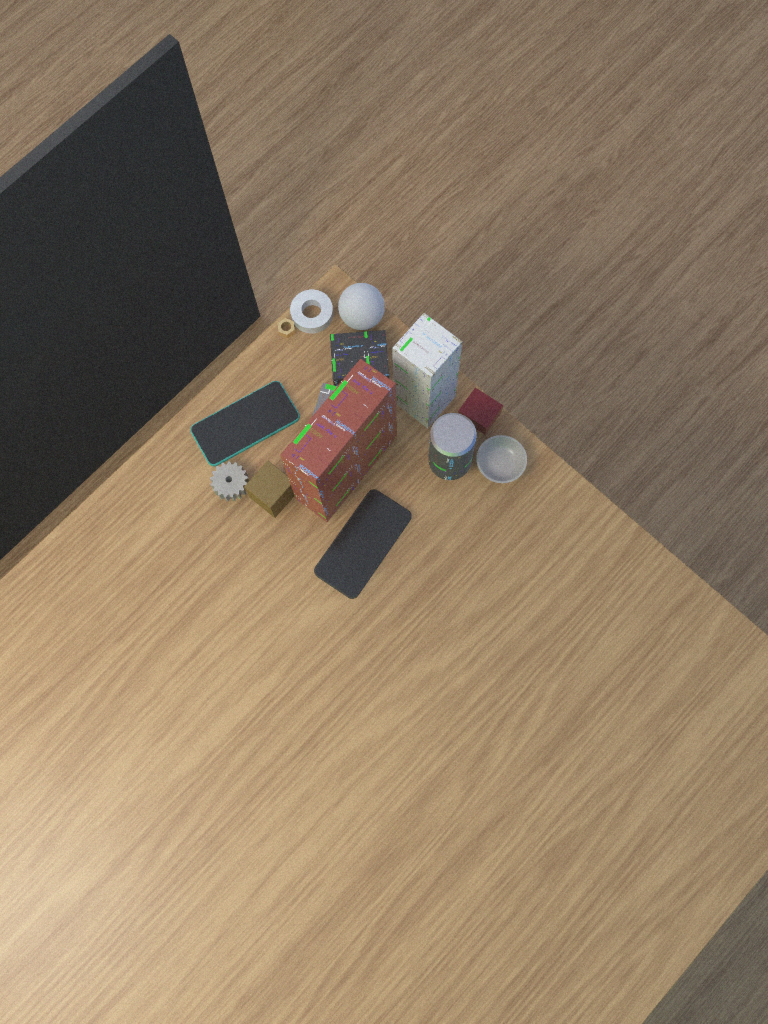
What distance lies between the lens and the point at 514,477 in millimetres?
1552

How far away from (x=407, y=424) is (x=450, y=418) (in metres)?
0.141

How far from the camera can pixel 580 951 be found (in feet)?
4.561

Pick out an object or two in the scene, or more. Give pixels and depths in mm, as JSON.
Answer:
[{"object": "can", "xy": [451, 446], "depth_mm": 1458}]

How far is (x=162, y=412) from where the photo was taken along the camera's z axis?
2.285 m

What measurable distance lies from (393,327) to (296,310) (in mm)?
157

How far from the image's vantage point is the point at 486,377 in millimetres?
2293

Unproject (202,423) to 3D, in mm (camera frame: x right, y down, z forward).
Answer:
(-282, -137, 1595)

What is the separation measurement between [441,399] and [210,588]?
17.57 inches

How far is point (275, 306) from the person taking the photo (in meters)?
2.350

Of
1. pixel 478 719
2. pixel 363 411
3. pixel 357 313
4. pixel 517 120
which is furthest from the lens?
pixel 517 120

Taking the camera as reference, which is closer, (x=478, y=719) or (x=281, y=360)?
(x=478, y=719)

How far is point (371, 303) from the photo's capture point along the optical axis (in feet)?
5.183

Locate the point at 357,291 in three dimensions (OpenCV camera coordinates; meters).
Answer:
(-0.041, -0.339, 1.580)

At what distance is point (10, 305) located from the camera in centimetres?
162.0

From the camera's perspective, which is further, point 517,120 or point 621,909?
point 517,120

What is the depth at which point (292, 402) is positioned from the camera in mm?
1603

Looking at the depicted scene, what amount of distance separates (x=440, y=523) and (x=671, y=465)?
87.3 cm
